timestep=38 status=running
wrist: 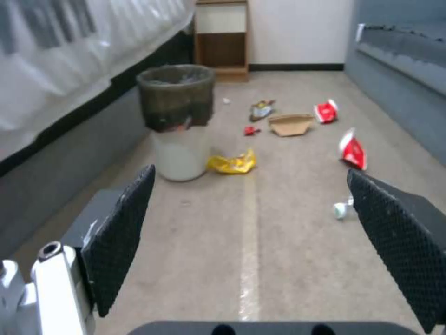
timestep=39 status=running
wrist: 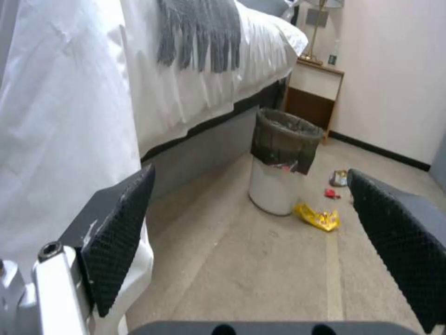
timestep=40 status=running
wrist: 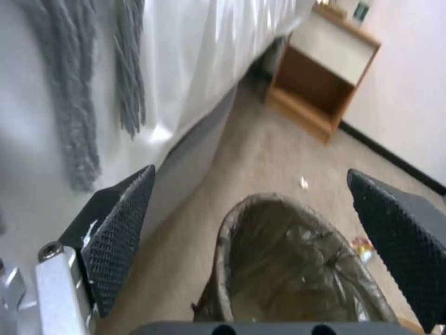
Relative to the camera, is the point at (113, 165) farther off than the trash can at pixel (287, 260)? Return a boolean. false
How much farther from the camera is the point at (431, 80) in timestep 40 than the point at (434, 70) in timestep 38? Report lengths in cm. 34.2
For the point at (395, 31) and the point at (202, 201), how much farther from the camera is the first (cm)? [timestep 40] 48.5
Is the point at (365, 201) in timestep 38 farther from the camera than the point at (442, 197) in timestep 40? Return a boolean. false
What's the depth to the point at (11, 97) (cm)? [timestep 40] 8.1
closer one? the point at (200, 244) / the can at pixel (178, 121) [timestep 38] point at (200, 244)
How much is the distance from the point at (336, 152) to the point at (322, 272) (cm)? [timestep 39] 120.0
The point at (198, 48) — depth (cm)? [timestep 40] 20.7
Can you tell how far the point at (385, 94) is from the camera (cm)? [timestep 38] 119.0
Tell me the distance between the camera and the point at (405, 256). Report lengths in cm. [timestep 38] 8.0
